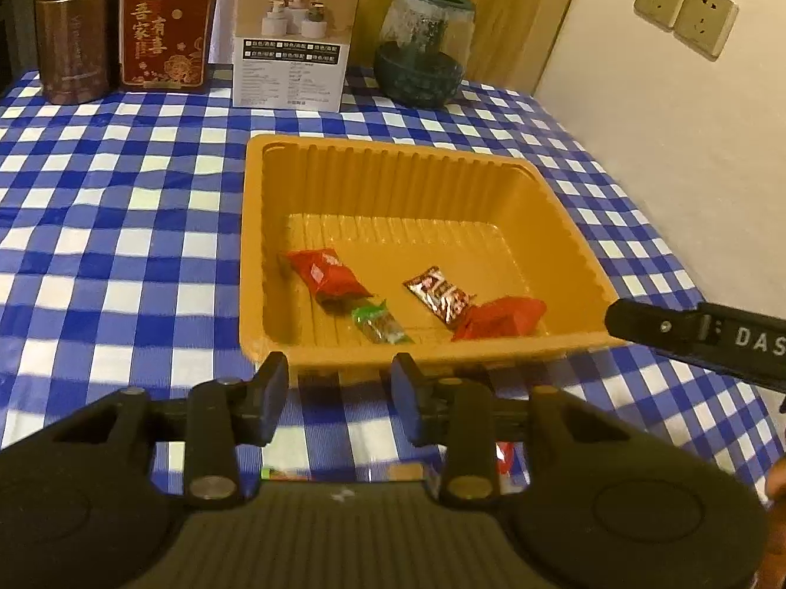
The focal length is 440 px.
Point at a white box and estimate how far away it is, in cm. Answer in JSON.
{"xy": [295, 30], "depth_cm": 43.8}
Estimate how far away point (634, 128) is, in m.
0.515
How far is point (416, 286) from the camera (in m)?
0.339
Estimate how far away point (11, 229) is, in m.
0.299
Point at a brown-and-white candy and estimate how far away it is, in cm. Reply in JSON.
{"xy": [439, 293], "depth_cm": 33.0}
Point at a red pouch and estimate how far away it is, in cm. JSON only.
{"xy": [165, 30], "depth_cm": 43.4}
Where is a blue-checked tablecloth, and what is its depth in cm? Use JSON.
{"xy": [59, 248], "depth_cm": 29.9}
